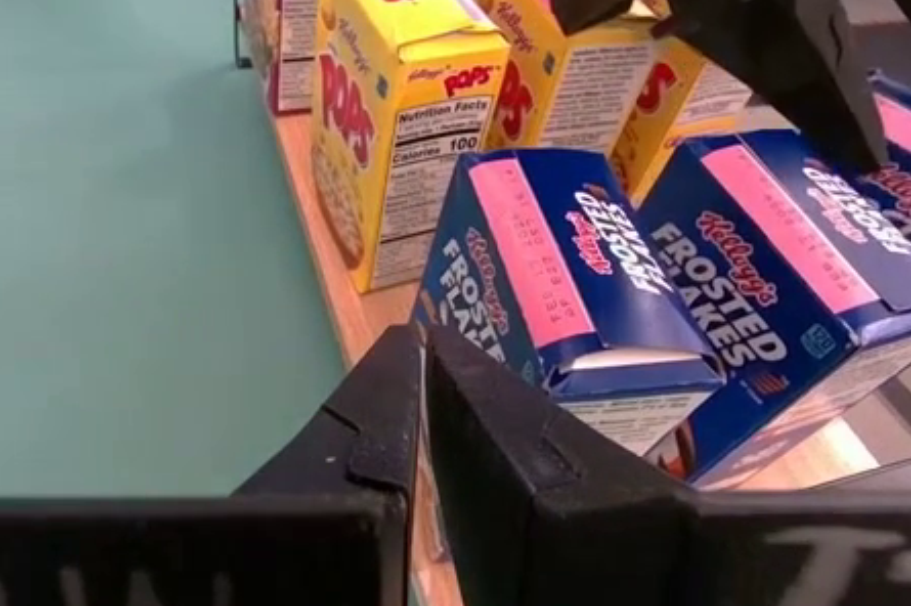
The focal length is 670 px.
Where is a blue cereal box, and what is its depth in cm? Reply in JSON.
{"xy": [545, 281], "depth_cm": 14.3}
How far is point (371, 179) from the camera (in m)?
0.24
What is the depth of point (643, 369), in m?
0.13
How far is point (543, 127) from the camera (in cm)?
25.2
